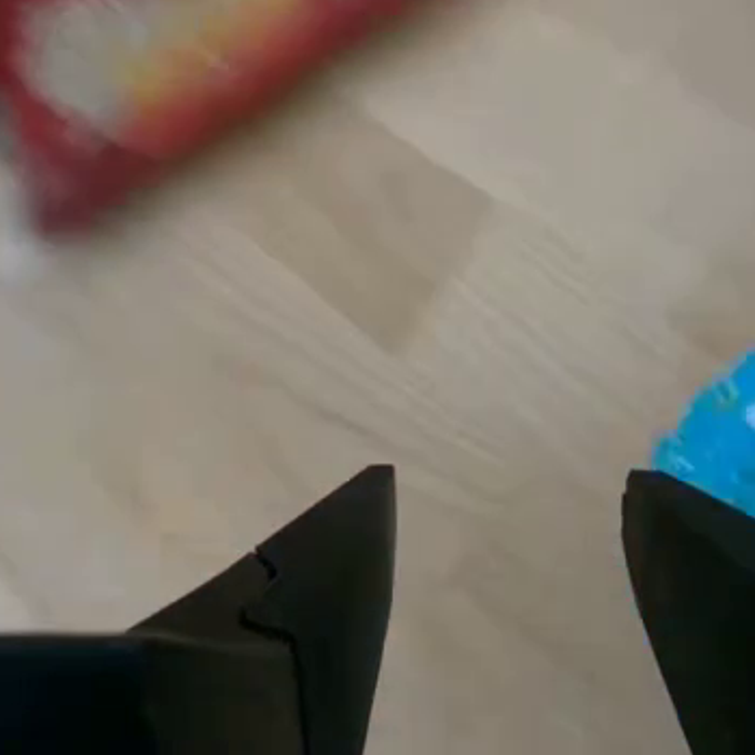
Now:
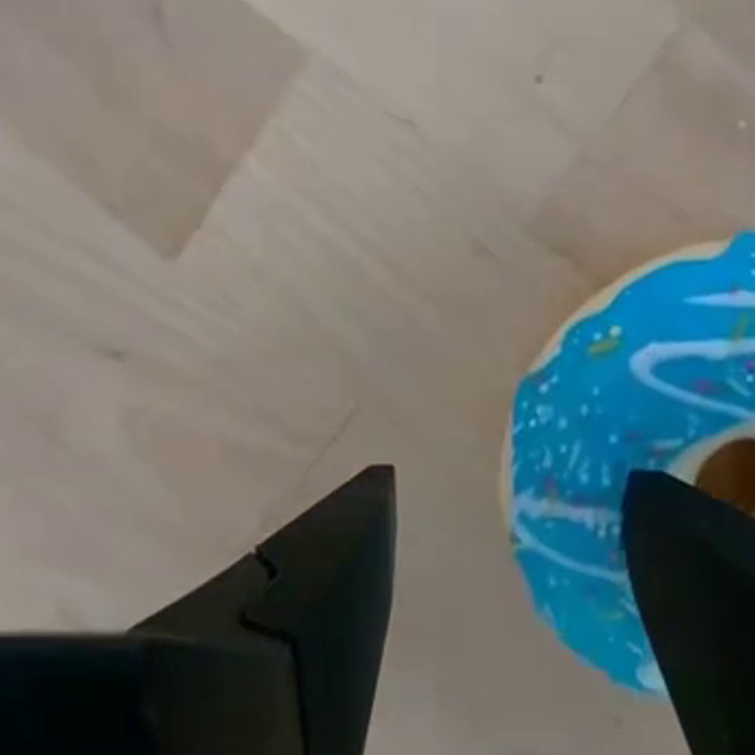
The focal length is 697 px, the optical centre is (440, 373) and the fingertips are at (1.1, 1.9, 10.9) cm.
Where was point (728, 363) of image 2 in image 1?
out of view
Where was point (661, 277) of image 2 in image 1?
out of view
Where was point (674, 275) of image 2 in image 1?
out of view
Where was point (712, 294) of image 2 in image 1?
out of view
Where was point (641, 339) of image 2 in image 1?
[754, 395]
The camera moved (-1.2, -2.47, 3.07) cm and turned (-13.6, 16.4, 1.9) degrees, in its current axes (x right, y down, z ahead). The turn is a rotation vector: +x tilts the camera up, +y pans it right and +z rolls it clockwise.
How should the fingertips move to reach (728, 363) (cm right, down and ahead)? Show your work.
In image 1: out of view, so can't triangulate
Depth ~ 11.0 cm
Right of the camera = (x - centre x) * depth / focal length = (728 - 440) * 11.0 / 697 = 4.5 cm
Down from the camera = (y - centre y) * depth / focal length = (363 - 373) * 11.0 / 697 = -0.2 cm
From the fingertips = (right, down, depth) - fingertips = (4.5, -0.2, 11.0) - (1.1, 1.9, 10.9) = (3.4, -2.1, 0.1) cm
Between the fingers? no
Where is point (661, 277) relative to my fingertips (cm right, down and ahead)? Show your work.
In image 1: out of view, so can't triangulate
Depth ~ 11.3 cm
Right of the camera = (x - centre x) * depth / focal length = (661 - 440) * 11.3 / 697 = 3.6 cm
Down from the camera = (y - centre y) * depth / focal length = (277 - 373) * 11.3 / 697 = -1.6 cm
From the fingertips = (right, down, depth) - fingertips = (3.6, -1.6, 11.3) - (1.1, 1.9, 10.9) = (2.5, -3.5, 0.4) cm
Between the fingers? no
